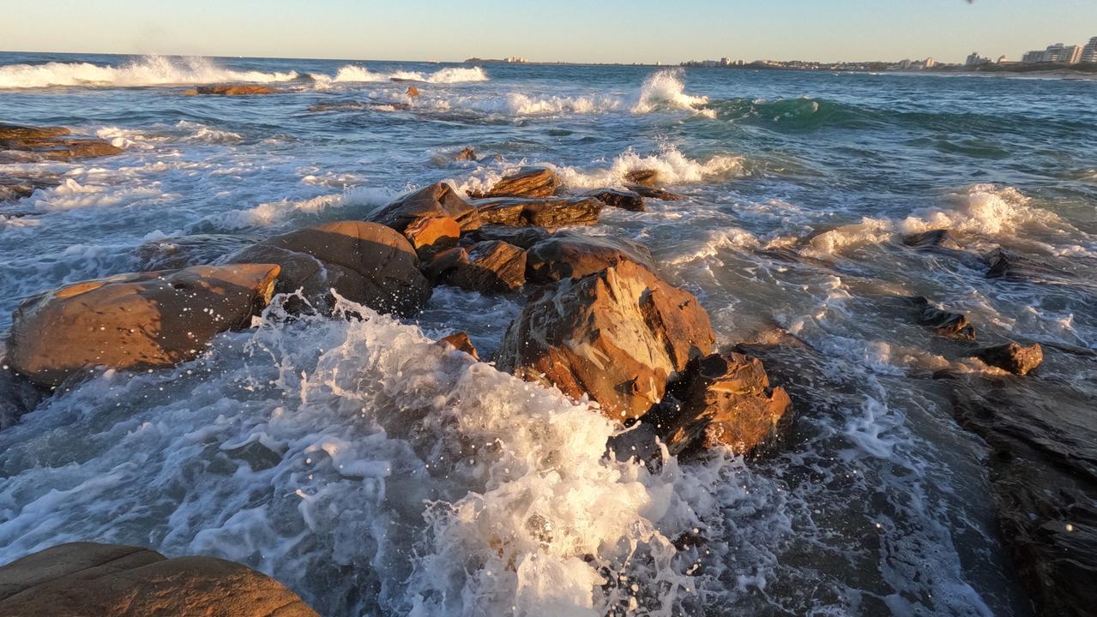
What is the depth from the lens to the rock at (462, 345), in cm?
423.0
